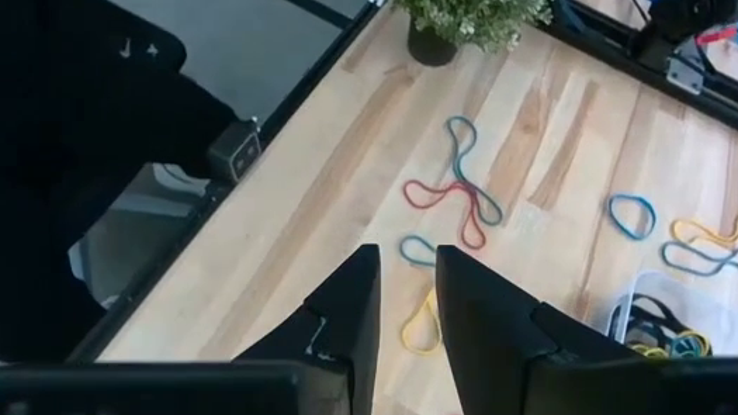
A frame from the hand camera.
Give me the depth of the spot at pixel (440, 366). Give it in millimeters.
437 millimeters.

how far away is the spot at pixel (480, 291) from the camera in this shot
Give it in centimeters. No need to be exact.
8 centimeters.

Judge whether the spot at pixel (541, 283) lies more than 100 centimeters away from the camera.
No.

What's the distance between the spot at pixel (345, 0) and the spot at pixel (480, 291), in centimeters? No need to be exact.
186 centimeters.

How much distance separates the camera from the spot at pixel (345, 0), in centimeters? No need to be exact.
175 centimeters.

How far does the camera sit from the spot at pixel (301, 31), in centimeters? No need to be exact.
165 centimeters.

